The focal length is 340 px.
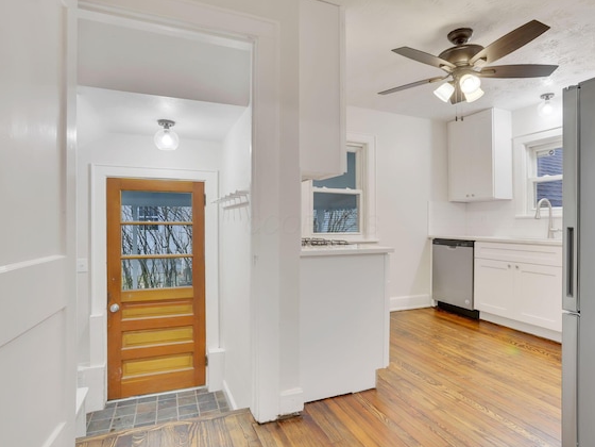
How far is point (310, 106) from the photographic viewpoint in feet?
6.94

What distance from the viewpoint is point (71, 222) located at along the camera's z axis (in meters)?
1.18

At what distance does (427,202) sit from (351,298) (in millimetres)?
2943

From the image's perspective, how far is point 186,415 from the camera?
298cm

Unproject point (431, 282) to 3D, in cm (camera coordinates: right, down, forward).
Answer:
(182, 80, 455)

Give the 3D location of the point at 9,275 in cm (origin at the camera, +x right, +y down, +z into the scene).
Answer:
(-66, 12, 81)

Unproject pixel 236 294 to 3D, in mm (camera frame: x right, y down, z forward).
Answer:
(-499, 581, 2833)

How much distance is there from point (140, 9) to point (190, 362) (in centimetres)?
302

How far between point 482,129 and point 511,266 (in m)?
1.80

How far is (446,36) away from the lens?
256 centimetres

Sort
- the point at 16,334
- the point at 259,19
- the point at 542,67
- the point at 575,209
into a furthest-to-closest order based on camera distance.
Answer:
the point at 542,67
the point at 259,19
the point at 575,209
the point at 16,334

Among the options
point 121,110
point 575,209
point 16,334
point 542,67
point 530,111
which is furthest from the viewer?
point 530,111

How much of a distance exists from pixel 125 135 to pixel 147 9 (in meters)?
1.84

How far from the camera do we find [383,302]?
229 centimetres

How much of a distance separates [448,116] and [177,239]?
375 centimetres

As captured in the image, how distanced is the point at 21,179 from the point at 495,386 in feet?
9.04

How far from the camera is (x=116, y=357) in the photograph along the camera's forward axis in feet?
10.6

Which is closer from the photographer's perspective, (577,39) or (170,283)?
(577,39)

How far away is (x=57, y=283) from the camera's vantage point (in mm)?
1068

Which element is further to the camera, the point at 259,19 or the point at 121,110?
the point at 121,110

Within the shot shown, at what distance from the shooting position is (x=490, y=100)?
3894 mm

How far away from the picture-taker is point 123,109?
103 inches

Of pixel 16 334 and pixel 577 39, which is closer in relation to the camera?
pixel 16 334
